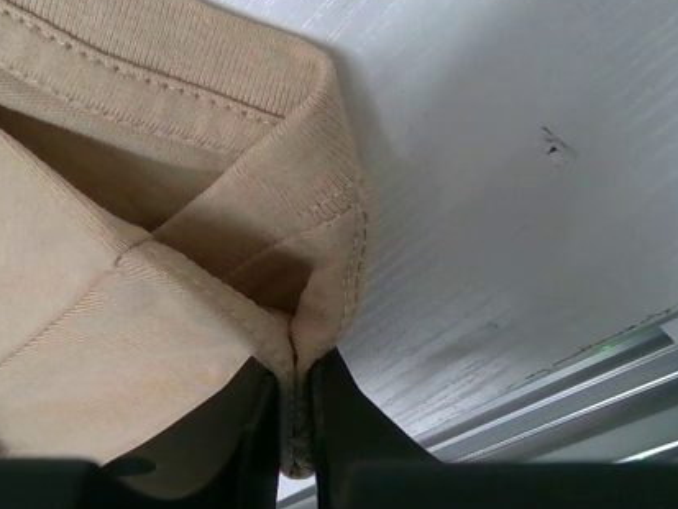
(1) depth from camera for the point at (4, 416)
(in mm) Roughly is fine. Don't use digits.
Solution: one hundred seventy-six millimetres
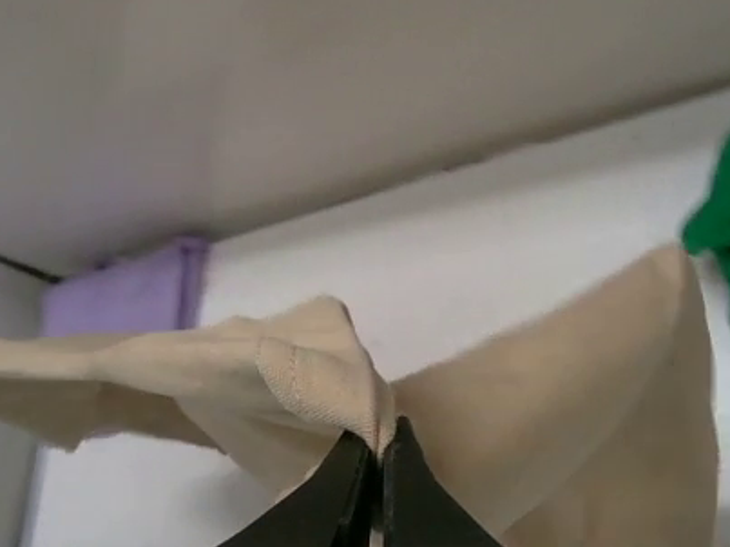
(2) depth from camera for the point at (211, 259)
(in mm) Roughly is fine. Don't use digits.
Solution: eight hundred ninety-eight millimetres
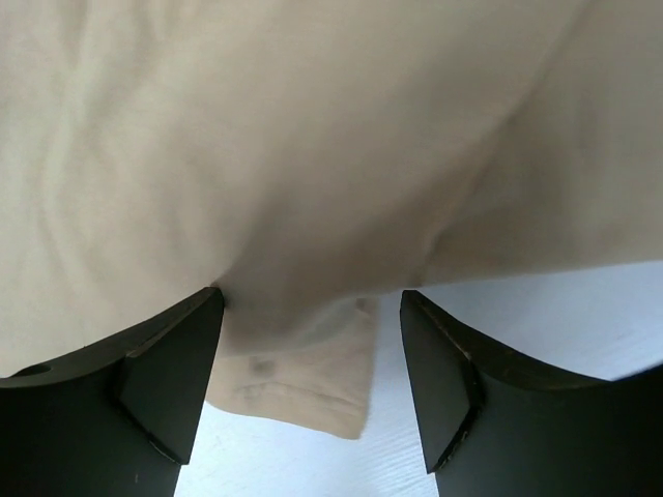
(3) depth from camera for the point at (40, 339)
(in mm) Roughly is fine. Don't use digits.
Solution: two hundred nine millimetres
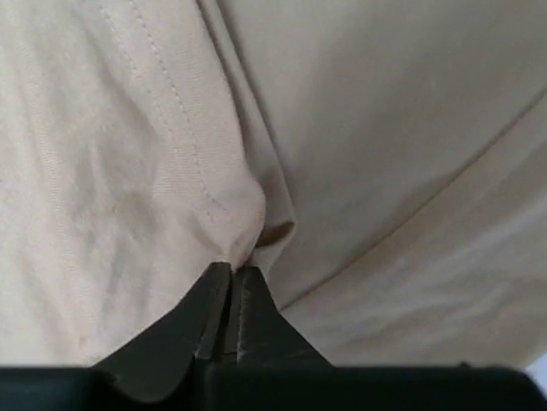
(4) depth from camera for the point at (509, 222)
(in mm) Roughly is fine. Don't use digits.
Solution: one hundred fifty-four millimetres
